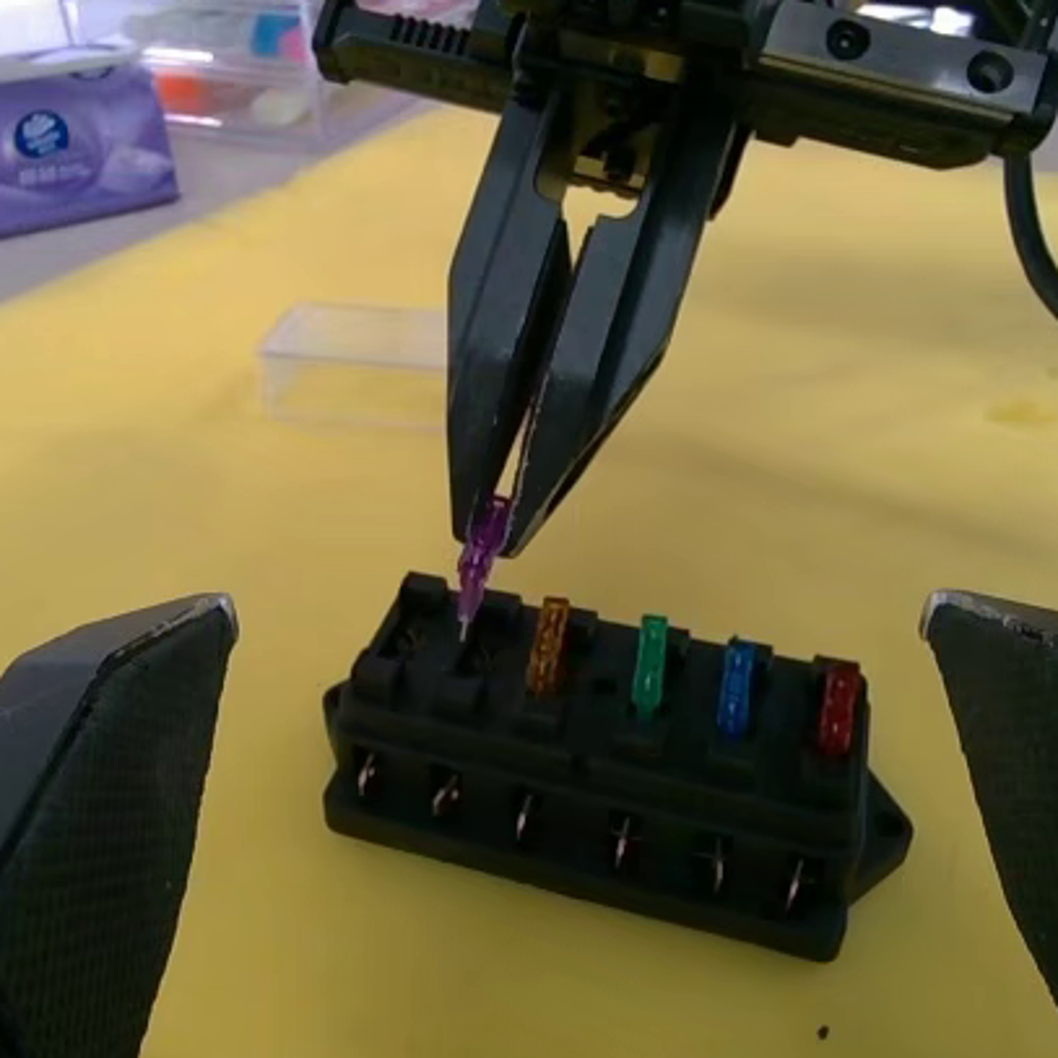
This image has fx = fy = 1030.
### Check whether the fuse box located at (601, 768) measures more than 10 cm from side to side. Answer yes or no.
no

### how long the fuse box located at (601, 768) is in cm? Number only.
10.4

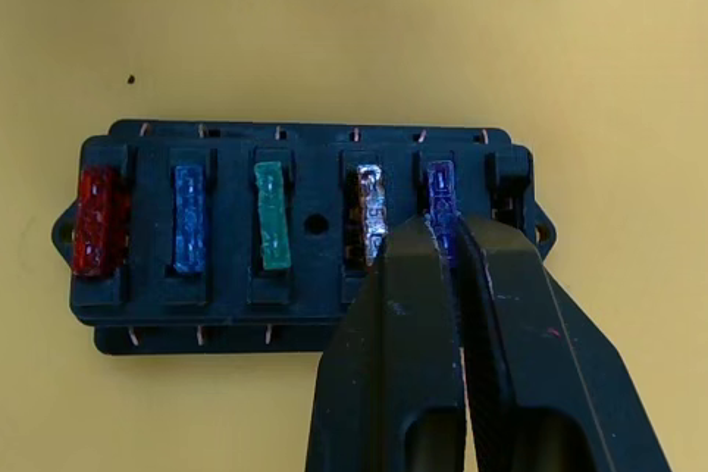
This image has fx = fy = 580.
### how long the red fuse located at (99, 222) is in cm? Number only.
1.9

